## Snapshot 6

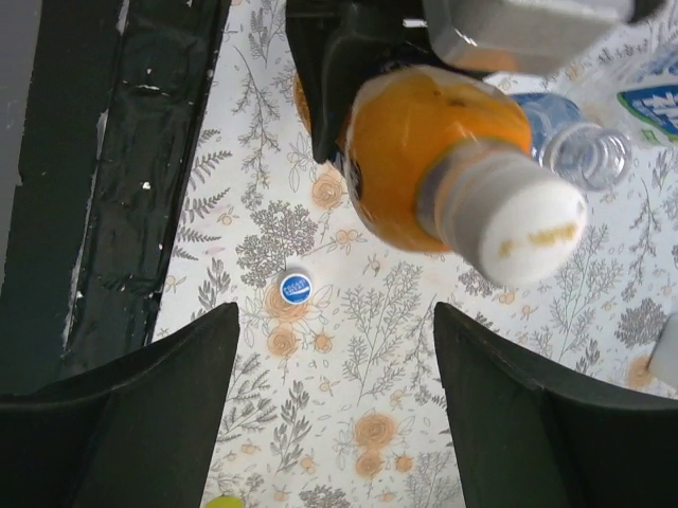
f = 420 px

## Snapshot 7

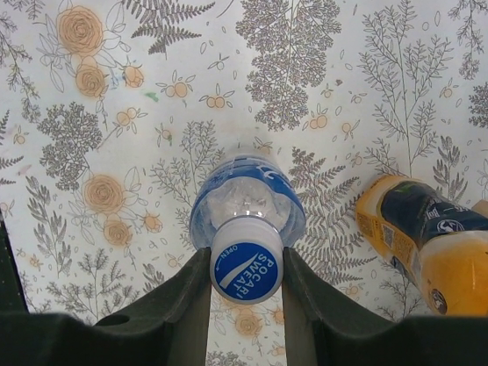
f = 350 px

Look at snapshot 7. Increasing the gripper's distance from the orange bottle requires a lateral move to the left.
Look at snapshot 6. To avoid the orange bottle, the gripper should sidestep left.
